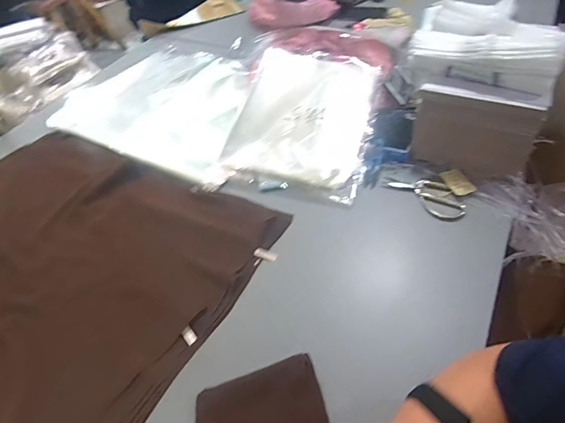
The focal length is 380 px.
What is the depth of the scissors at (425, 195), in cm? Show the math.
Edge pixels: (391, 181), (456, 221)
Real span parallel to the image plane ≈ 14.1 cm
Span in pixels = √((456 − 391)² + (221 − 181)²) = 76 px
Depth = focal length × real span / span in pixels = 380 × 14.1 / 76 = 70.5 cm
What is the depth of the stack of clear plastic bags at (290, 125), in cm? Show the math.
Edge pixels: (362, 62), (329, 199)
Real span parallel to the image plane ≈ 30.2 cm
Span in pixels = √((362 − 329)² + (199 − 62)²) = 141 px
Depth = focal length × real span / span in pixels = 380 × 30.2 / 141 = 81.4 cm
